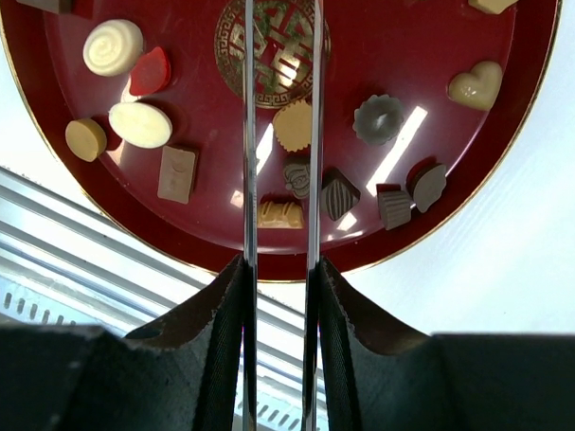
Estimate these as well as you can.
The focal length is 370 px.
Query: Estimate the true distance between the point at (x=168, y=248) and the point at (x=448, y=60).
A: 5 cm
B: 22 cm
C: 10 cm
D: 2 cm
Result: B
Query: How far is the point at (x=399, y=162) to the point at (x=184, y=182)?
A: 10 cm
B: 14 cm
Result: B
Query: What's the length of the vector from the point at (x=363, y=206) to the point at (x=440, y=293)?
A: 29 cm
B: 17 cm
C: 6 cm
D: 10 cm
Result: D
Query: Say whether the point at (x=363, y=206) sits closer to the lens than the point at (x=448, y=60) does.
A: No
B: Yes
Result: A
